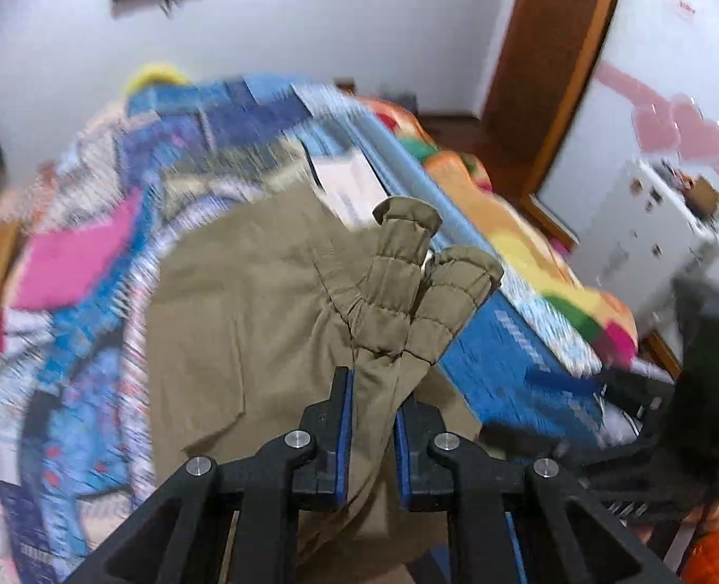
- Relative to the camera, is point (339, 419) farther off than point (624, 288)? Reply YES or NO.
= NO
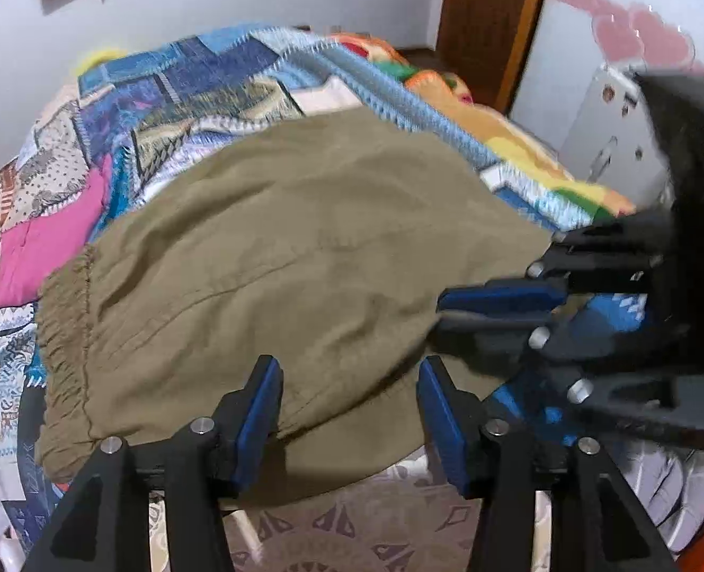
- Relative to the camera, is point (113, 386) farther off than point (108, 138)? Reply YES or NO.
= NO
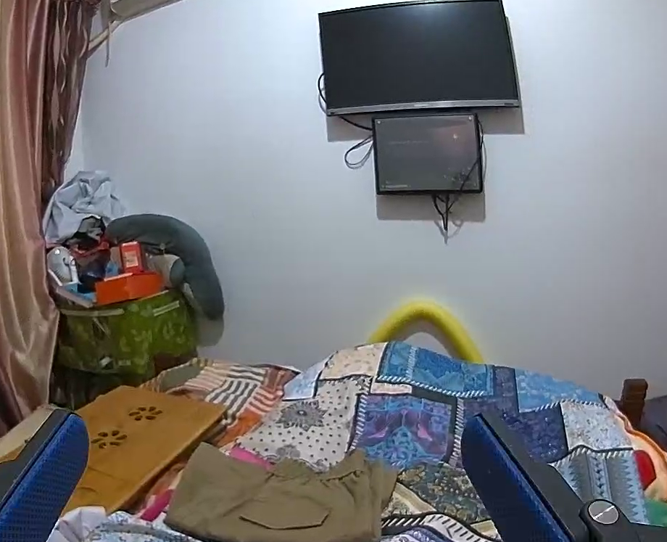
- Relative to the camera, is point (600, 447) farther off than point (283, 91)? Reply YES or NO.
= NO
